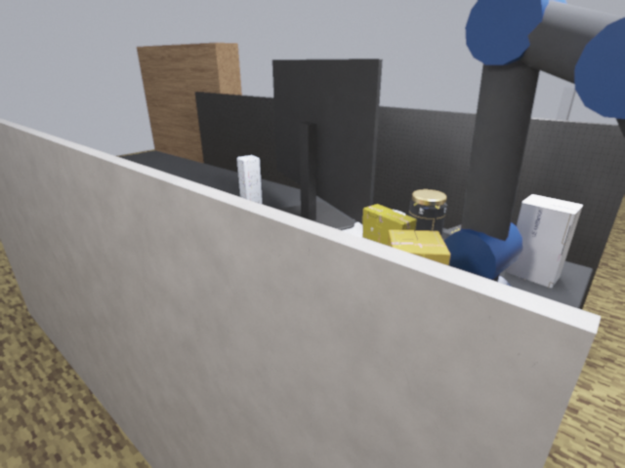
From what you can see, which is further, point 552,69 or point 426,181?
point 426,181

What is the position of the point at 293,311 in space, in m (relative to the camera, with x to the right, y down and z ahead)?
(-0.020, 0.081, 0.390)

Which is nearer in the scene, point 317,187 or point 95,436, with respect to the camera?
point 317,187

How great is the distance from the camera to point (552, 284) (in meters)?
0.777

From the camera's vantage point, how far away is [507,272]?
83.6 centimetres

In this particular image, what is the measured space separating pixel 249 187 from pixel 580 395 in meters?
1.349

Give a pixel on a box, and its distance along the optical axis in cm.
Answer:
(544, 239), 76.2 cm

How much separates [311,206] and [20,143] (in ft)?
2.370

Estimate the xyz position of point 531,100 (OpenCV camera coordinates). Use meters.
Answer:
(0.333, -0.202, 0.569)

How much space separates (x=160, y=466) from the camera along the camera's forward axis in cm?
101.5

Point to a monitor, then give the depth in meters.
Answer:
(328, 135), 0.932 meters

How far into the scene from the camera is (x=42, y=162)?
81.5 cm

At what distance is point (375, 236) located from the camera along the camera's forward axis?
26.49 inches

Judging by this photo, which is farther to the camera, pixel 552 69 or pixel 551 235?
pixel 551 235

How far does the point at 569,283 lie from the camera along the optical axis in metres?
0.799

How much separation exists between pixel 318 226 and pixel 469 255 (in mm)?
419

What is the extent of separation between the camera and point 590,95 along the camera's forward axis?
16.71 inches

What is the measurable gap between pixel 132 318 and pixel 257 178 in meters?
0.474

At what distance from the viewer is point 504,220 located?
2.101ft
